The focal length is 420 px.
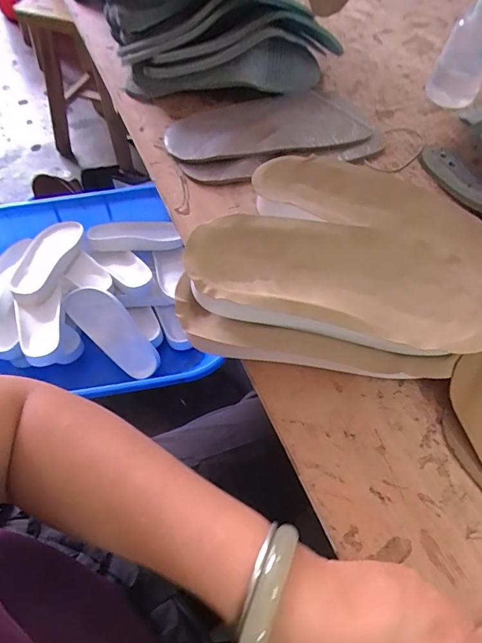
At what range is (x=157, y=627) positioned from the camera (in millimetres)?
330

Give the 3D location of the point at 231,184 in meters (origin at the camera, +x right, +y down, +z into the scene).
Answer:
(-0.011, -0.155, 0.472)

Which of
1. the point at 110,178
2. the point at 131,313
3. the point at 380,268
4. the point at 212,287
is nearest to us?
the point at 212,287

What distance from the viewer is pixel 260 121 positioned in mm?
515

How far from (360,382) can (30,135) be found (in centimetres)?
192.9

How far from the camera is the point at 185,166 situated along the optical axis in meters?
0.479

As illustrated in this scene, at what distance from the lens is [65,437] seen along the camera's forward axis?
10.48 inches

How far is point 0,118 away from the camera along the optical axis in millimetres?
1884

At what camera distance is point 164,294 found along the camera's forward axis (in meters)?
0.956

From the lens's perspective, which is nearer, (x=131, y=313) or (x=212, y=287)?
(x=212, y=287)

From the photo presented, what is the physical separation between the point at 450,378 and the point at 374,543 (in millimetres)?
139

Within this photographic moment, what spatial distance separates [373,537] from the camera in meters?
0.298

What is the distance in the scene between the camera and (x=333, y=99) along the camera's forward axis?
0.557 meters

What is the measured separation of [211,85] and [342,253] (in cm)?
33.6

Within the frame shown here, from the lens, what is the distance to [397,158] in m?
0.502

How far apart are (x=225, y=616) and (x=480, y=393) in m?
0.249

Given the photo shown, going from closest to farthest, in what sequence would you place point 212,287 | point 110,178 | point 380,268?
point 212,287
point 380,268
point 110,178

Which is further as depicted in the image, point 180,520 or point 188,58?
point 188,58

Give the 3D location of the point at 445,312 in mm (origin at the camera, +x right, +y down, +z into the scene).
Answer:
(166, -8, 339)

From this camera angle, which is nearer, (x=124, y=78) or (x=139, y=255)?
(x=124, y=78)

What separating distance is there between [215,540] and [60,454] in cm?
11.1

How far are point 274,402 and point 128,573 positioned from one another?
18.7 cm

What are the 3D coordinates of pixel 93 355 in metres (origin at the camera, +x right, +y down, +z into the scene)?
(-0.317, 0.074, 0.900)
